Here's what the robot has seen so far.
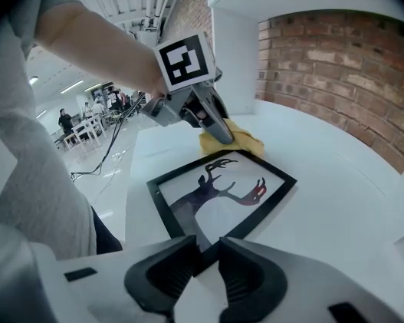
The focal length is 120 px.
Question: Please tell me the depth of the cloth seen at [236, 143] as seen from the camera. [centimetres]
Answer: 23.1 cm.

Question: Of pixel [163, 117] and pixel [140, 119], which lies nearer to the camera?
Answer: Pixel [163, 117].

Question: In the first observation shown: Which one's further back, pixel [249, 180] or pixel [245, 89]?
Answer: Pixel [245, 89].

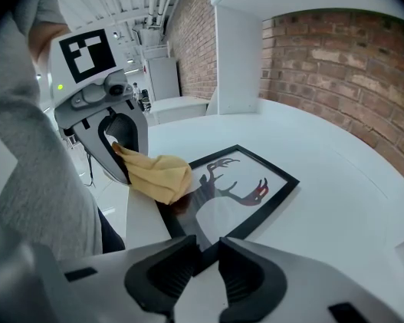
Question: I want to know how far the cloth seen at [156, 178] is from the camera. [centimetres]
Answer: 13.3 cm.

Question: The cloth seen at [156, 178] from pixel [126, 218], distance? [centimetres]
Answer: 7.8 cm.

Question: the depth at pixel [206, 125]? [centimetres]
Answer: 42.1 cm.

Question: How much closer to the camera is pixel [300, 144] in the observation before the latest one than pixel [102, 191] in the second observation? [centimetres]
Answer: 95.0 cm.

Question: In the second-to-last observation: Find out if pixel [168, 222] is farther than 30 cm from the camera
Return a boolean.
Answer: False

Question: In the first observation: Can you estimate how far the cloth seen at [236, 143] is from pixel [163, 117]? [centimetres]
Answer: 15.1 cm.

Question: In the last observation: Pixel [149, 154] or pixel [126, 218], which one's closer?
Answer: Pixel [126, 218].

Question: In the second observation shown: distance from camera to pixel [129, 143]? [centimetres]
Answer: 16.5 cm.

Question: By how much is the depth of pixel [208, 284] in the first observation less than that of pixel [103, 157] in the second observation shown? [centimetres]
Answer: 5.0 cm.

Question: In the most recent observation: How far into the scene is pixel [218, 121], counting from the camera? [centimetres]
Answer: 45.4 cm.

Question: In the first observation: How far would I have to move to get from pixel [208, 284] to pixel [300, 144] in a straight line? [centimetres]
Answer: 40.2 cm.

